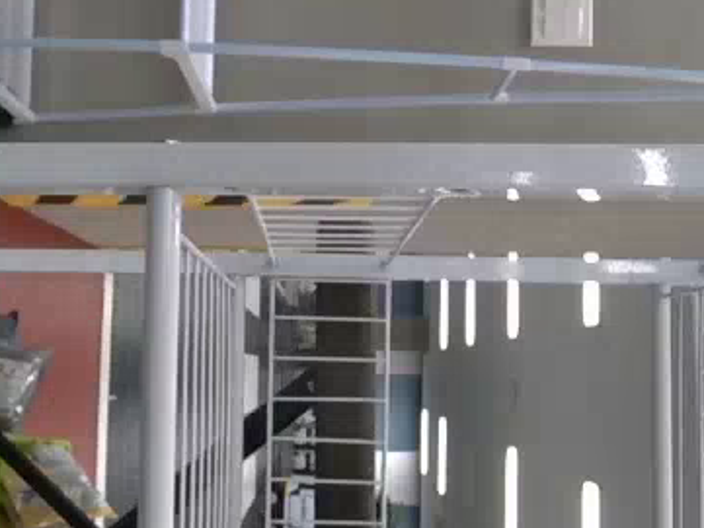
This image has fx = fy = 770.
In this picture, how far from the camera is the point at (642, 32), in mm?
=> 1618 millimetres.
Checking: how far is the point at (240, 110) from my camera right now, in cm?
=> That's 154.7 centimetres.
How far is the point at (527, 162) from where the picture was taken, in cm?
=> The depth is 25.3 centimetres.
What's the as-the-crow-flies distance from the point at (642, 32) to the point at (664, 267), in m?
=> I'd say 1.240 metres.
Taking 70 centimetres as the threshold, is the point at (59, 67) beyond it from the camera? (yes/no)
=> yes
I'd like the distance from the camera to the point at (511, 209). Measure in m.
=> 1.744 metres or so.
